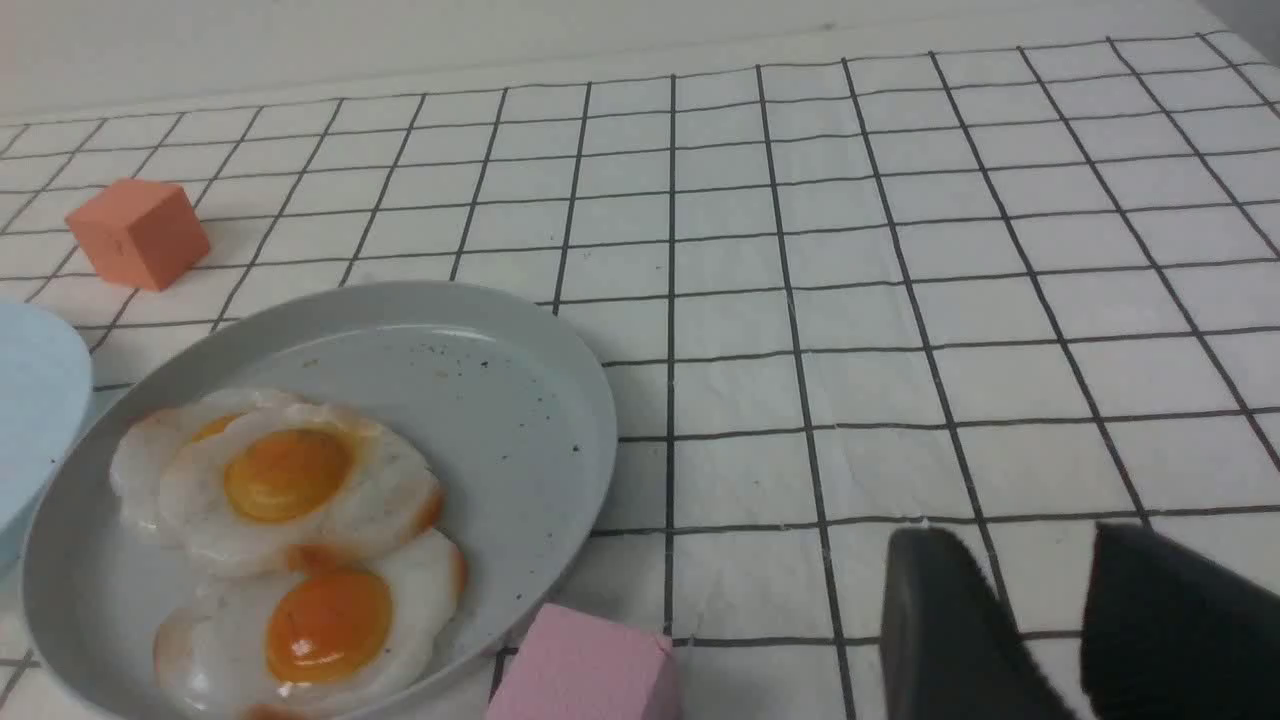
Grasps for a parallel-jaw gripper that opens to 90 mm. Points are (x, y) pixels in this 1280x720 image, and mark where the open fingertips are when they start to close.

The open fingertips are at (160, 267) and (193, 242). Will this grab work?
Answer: No

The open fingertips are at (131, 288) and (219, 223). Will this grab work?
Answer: Yes

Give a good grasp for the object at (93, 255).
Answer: [[63, 253], [192, 285]]

